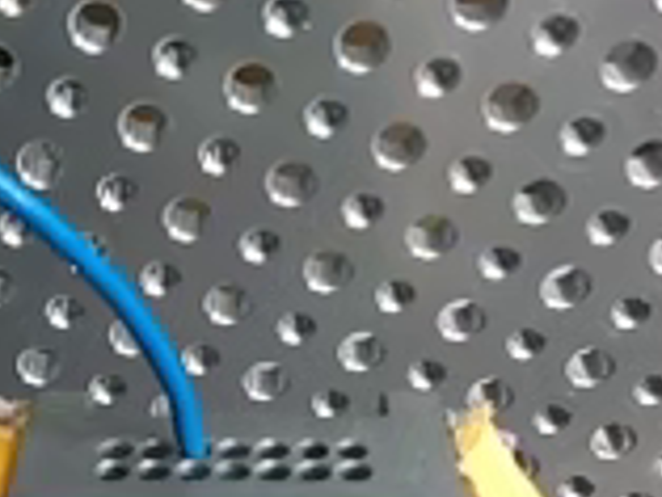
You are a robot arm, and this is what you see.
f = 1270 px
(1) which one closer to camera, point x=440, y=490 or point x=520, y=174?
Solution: point x=440, y=490
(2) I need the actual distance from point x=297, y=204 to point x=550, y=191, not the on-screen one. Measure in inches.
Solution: 1.8
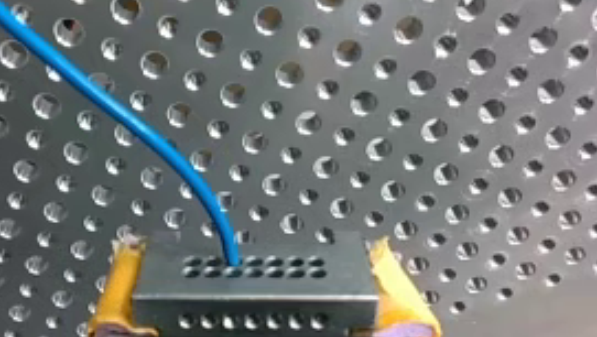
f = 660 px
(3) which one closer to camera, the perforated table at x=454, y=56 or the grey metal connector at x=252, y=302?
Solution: grey metal connector
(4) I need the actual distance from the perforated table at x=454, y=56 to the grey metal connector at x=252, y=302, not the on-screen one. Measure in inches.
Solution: 5.7
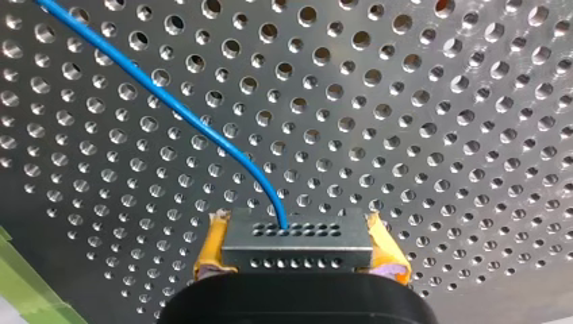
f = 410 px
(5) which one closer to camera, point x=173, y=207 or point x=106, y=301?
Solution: point x=173, y=207
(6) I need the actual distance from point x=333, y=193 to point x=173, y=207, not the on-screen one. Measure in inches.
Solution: 3.9
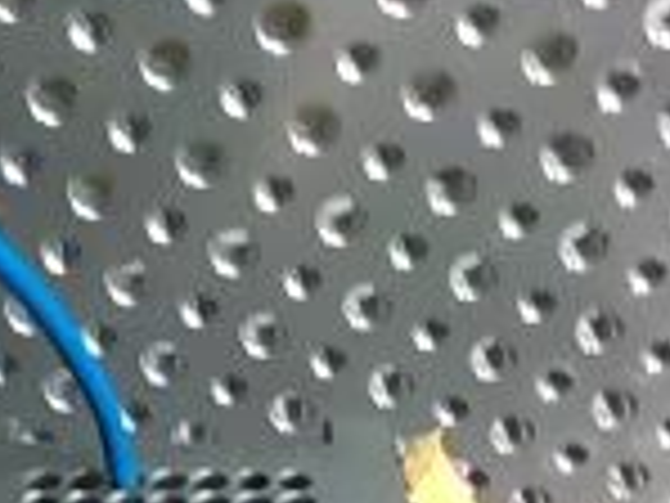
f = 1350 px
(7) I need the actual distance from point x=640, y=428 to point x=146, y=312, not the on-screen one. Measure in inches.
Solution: 4.1
